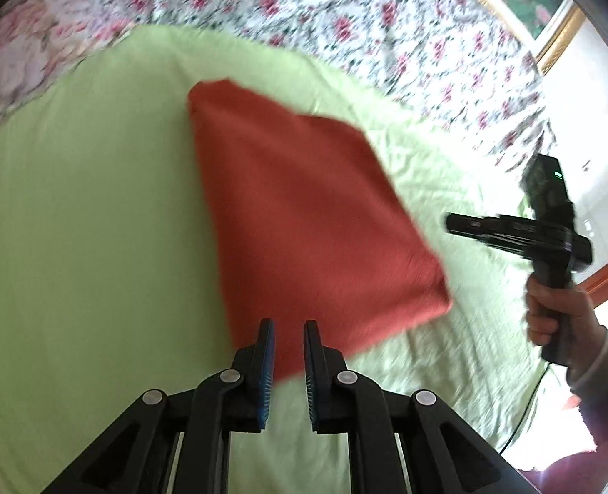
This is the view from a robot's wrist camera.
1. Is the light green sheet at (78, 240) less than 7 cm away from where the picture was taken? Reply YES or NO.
NO
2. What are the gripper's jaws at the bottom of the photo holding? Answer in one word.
Nothing
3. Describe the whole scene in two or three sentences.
A piece of rust-red cloth lies on a light green sheet, with floral-patterned fabric along the top of the photo. Two black gripper jaws reach in from the bottom edge, and on the right a person's hand holds a black handheld device with a cable. Part of a gold-framed picture shows in the top right corner.
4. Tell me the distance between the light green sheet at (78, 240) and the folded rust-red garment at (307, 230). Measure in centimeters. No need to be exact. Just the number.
20
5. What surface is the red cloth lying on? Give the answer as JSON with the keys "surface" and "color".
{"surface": "fabric sheet", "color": "light green"}
